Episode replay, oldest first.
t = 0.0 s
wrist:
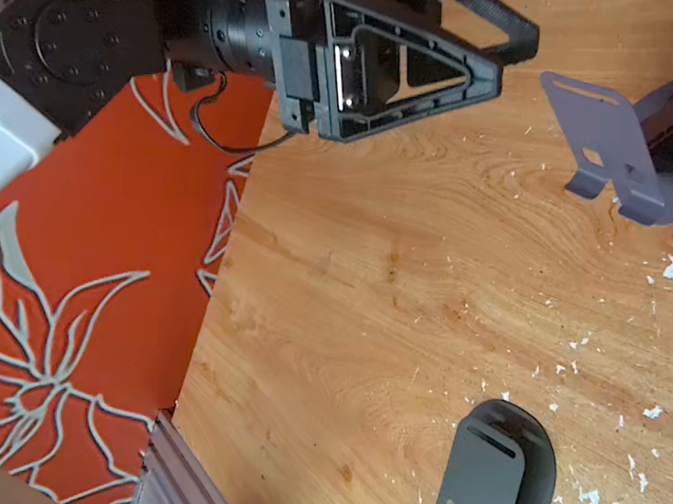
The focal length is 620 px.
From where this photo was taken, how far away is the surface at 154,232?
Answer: Roughly 808 millimeters
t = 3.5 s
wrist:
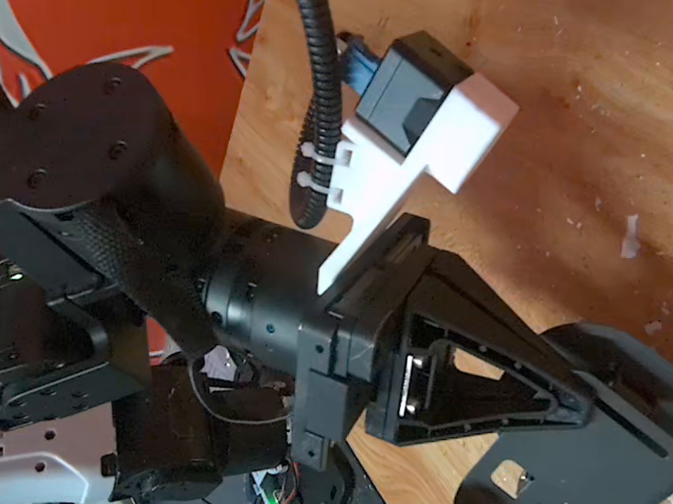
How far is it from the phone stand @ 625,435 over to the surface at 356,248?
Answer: Roughly 124 millimeters
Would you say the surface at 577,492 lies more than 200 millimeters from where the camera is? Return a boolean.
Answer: True
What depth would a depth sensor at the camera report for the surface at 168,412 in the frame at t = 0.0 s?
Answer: Roughly 864 millimeters
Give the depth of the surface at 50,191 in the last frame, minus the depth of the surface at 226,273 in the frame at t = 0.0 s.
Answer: -588 millimeters
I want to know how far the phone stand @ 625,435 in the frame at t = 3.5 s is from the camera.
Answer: Roughly 228 millimeters
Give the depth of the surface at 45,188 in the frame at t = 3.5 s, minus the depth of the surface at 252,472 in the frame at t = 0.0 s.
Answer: -444 millimeters
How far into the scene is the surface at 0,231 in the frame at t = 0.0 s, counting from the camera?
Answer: Roughly 725 millimeters
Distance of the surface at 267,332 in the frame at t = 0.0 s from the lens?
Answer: Roughly 679 millimeters
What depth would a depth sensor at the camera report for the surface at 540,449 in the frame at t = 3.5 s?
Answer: Roughly 250 millimeters
